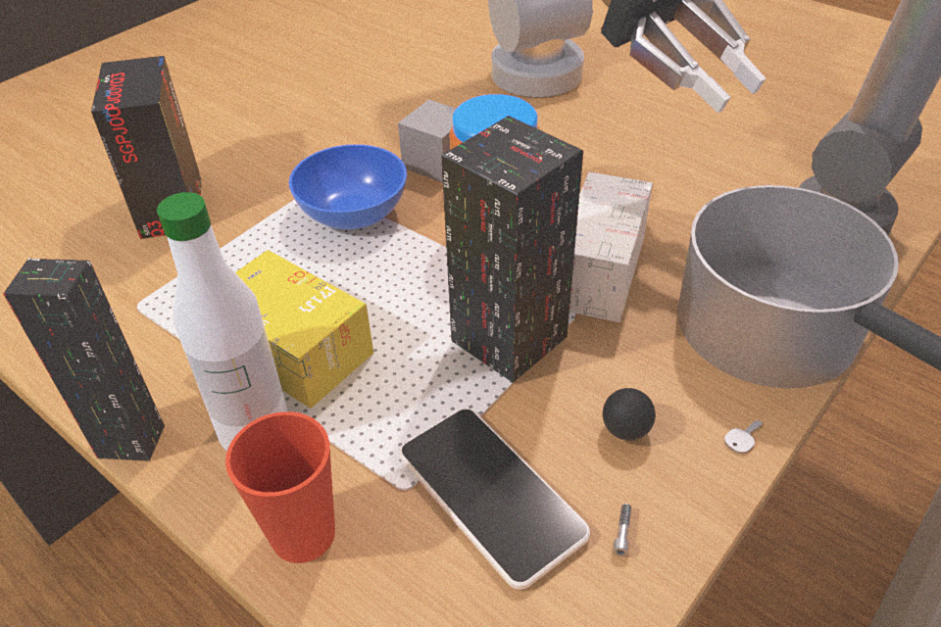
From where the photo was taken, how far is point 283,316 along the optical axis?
0.69 metres

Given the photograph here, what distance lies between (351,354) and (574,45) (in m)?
0.60

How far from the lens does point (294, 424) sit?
57.5 cm

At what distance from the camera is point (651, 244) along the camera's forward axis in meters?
0.85

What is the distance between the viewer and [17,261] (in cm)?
85.7

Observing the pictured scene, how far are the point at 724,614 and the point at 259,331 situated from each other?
1.17 m

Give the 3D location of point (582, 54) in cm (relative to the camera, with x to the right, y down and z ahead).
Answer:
(14.9, -34.4, 108.8)

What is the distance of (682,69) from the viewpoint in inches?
28.60

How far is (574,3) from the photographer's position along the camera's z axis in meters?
1.01

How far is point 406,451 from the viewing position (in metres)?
0.66

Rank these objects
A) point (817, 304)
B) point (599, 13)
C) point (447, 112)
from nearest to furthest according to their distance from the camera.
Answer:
point (817, 304)
point (447, 112)
point (599, 13)

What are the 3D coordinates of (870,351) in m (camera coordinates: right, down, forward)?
(0.926, 0.087, 1.896)

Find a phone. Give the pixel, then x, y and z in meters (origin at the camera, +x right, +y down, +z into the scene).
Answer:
(495, 498), at (0.019, 0.141, 0.626)

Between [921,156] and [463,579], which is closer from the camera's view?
[463,579]

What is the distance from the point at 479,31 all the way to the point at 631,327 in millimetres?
634

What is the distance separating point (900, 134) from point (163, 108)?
69.9 centimetres

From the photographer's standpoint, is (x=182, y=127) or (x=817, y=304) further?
(x=182, y=127)

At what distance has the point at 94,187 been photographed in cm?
94.9
